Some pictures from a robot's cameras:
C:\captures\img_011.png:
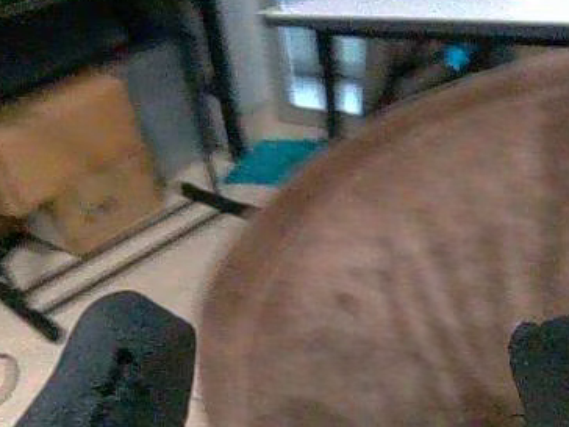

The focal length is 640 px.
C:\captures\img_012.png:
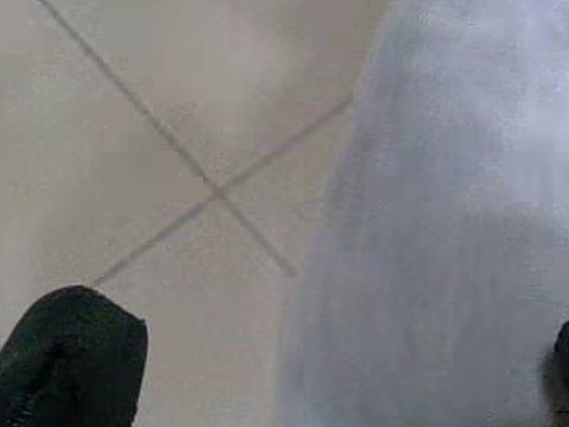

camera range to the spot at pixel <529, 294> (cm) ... 11.2
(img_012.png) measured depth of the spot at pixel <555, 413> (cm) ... 10.1
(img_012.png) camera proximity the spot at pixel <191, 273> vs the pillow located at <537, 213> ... pillow located at <537, 213>
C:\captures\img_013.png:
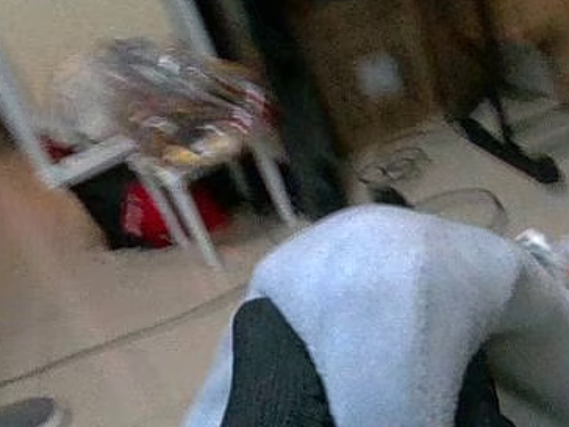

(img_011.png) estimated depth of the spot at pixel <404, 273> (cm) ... 51.5
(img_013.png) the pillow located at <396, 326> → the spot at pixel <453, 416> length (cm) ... 1.1
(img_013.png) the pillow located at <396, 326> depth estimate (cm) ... 6.3
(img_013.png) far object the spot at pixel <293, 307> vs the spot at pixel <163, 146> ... spot at pixel <163, 146>
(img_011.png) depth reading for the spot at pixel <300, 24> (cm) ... 83.7
